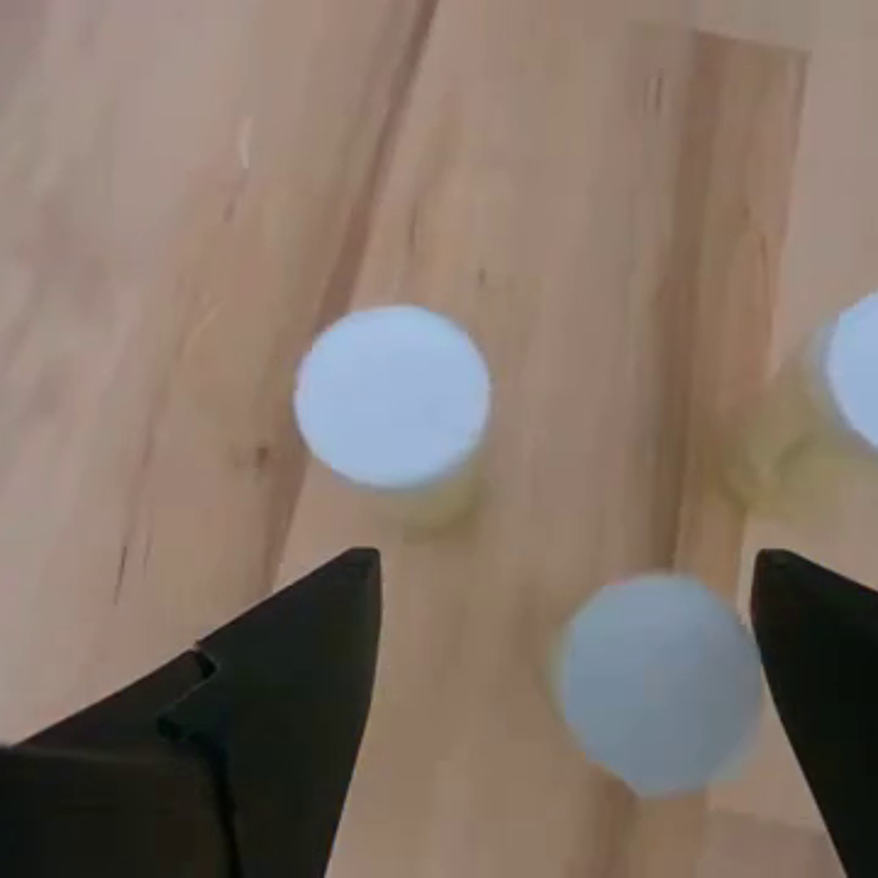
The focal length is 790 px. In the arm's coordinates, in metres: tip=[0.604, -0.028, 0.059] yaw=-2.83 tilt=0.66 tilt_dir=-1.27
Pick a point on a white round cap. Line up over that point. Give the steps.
White round cap: at (662, 667)
Going straight down, the gripper lands at: (554, 613)
Error right in the image ≈ 0.009 m
Error up in the image ≈ -0.011 m
Image right, in the arm's axes = (cos(yaw), sin(yaw)) = (cos(-2.83), sin(-2.83)) = (-0.952, -0.307)
Image up, in the arm's axes = (-sin(yaw), cos(yaw)) = (0.307, -0.952)
Move = error right × image right + error up × image up = 0.009 × (-0.952, -0.307) + (-0.011) × (0.307, -0.952) = (-0.012, 0.008) m
Target = tip + move = (0.604, -0.028) + (-0.012, 0.008) = (0.592, -0.020) m
Length of the move = √((-0.012)² + 0.008²) = 0.014 m
Lined up before moving (within 0.02 m)? 0.014 < 0.02, so yes
